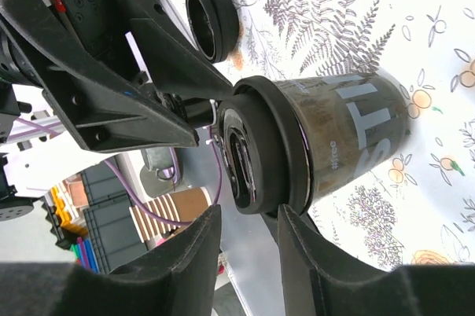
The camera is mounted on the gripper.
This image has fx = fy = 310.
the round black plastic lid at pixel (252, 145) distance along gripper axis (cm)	3
